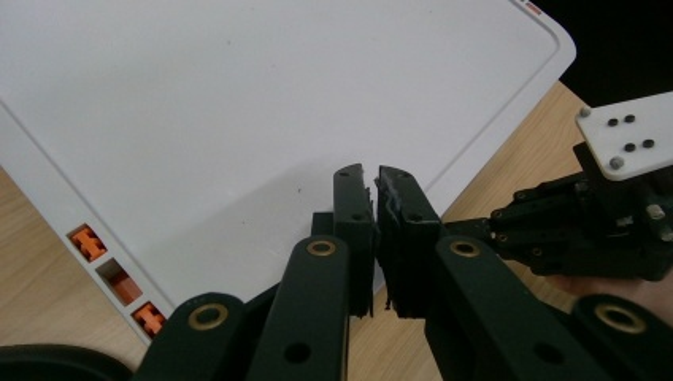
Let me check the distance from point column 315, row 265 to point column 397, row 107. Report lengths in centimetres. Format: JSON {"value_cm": 9.4}
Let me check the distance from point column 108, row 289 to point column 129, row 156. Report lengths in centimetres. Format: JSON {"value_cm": 4.1}
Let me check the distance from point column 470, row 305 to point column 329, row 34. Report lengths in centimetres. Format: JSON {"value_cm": 13.0}
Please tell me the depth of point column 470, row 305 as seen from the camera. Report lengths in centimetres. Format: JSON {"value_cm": 5.4}
